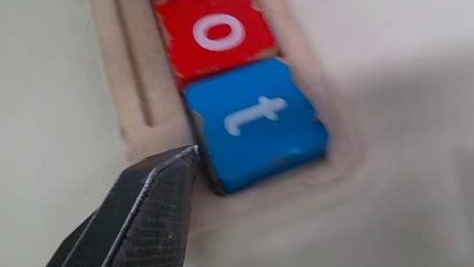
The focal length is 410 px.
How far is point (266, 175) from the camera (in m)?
0.101
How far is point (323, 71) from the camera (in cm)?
12.8
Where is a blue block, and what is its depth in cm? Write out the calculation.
Location: (262, 129)
Edge pixels: (204, 141), (308, 99)
Size in the image = √((308 − 204)² + (141 − 99)²) = 112 px
True size ≈ 3.0 cm
Depth = focal length × true size / size in the image = 410 × 3.0 / 112 = 11.0 cm
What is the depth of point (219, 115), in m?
0.106
